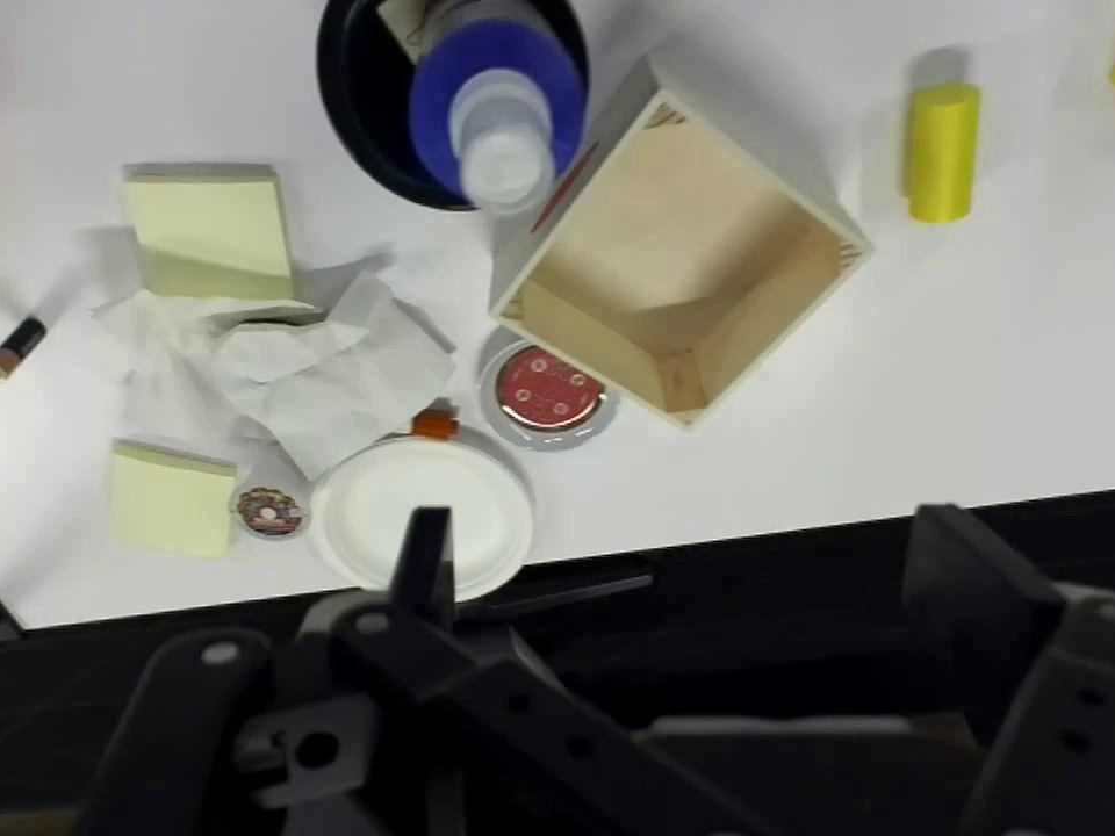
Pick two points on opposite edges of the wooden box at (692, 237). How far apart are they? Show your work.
Real span ≈ 15.8 cm
Endpoints: (591, 373), (779, 123)
Apparent span = √((779 − 591)² + (373 − 123)²) = 313 px
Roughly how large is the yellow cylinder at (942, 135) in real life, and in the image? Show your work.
Real span ≈ 6.5 cm
Endpoints: (935, 221), (947, 84)
Apparent span = √((947 − 935)² + (221 − 84)²) = 138 px
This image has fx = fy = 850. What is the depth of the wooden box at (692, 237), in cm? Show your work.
Distance from the camera = focal length × real span / apparent span = 850 × 15.8 / 313 = 42.9 cm
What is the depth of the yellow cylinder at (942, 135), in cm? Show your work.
Distance from the camera = focal length × real span / apparent span = 850 × 6.5 / 138 = 40.0 cm
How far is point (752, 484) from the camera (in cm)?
58.2
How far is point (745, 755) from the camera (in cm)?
9.1
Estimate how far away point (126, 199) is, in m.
0.442
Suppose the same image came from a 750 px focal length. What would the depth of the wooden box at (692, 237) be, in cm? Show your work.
Distance from the camera = focal length × real span / apparent span = 750 × 15.8 / 313 = 37.9 cm
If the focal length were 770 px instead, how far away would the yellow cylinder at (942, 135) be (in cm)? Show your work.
Distance from the camera = focal length × real span / apparent span = 770 × 6.5 / 138 = 36.3 cm
